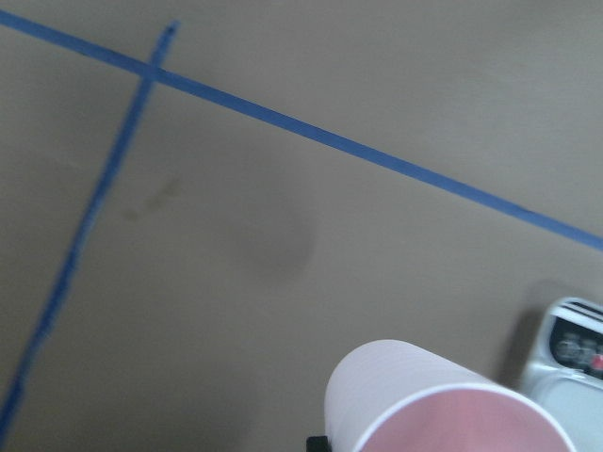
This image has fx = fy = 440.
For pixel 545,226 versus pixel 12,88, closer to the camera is pixel 12,88.
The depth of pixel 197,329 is 31 centimeters.
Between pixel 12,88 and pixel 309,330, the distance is 27 centimeters.
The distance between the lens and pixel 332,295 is 32 centimeters.
